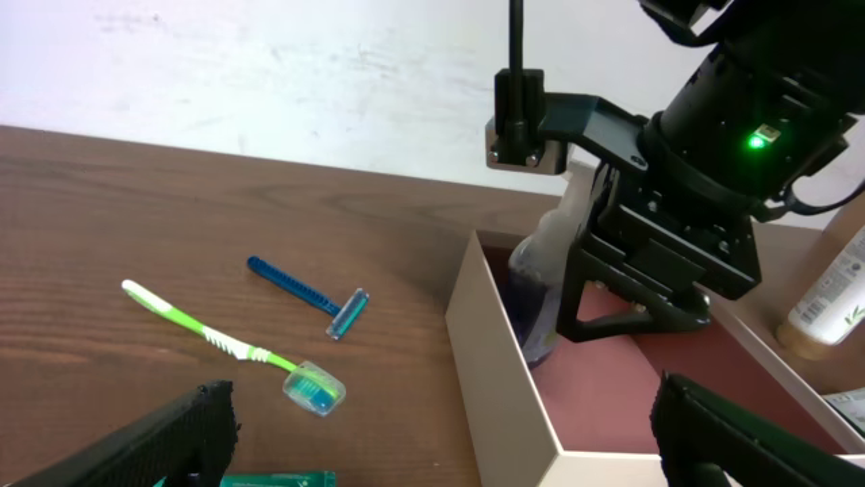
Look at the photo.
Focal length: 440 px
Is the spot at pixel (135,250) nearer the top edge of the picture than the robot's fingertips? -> Yes.
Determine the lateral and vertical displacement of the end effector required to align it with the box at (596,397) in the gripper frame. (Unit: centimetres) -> 12.9 centimetres right, then 19.2 centimetres down.
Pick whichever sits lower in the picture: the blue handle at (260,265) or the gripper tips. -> The gripper tips.
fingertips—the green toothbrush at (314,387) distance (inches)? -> 8.6 inches.
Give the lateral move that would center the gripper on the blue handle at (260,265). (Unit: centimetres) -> 15.3 centimetres left.
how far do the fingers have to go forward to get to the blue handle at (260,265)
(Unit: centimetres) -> 26.3 centimetres.
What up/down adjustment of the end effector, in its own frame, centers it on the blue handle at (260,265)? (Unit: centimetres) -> 11.2 centimetres down.
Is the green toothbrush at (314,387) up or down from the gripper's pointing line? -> Down.
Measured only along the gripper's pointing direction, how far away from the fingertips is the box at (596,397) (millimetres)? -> 192 millimetres.
